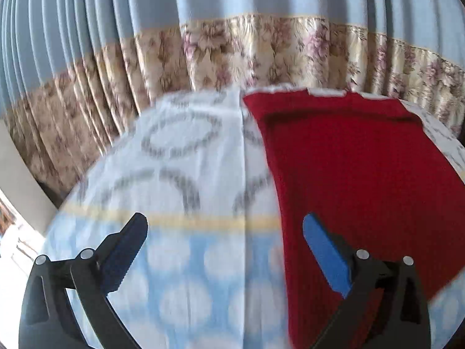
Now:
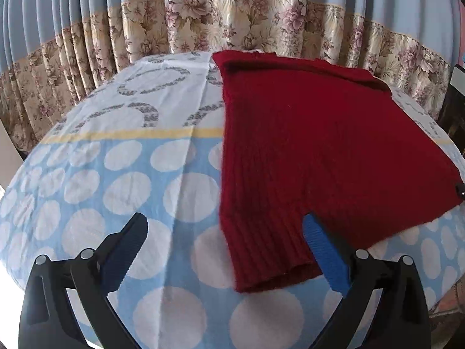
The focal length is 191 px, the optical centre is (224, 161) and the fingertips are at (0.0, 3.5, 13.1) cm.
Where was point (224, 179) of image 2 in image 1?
[288, 287]
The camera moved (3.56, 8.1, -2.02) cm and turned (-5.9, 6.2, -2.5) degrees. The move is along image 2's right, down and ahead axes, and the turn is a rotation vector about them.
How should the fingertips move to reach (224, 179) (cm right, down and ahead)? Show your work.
Same point in image 1: (288, 287)
Lens distortion: too large to triangulate
Depth ≈ 15.6 cm
Right of the camera = (x - centre x) * depth / focal length = (224 - 224) * 15.6 / 191 = 0.0 cm
Down from the camera = (y - centre y) * depth / focal length = (179 - 161) * 15.6 / 191 = 1.5 cm
From the fingertips = (right, down, depth) - fingertips = (0.0, 1.5, 15.6) - (0.0, 3.5, 13.1) = (0.0, -2.0, 2.5) cm
If I closed now, would that point be between the fingertips? no
